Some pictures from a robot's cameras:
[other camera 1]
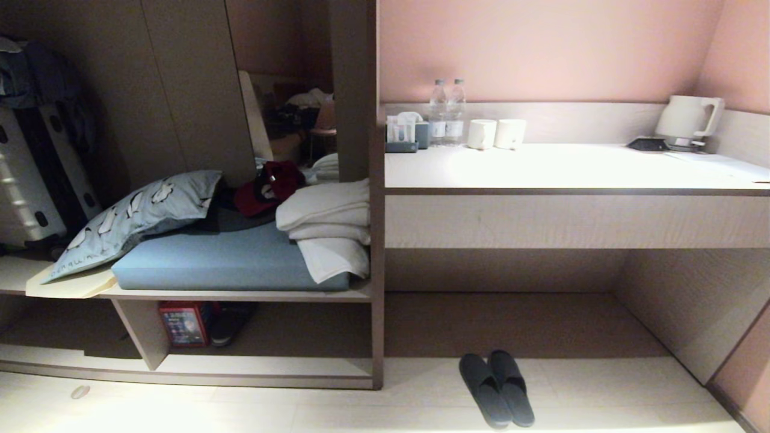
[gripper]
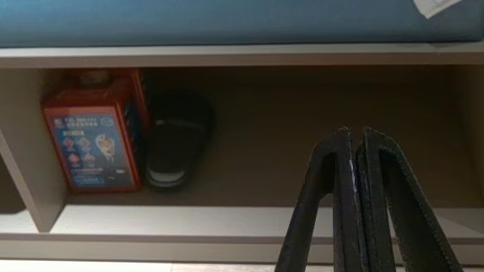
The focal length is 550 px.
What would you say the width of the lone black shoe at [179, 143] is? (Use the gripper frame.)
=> Around 0.114 metres
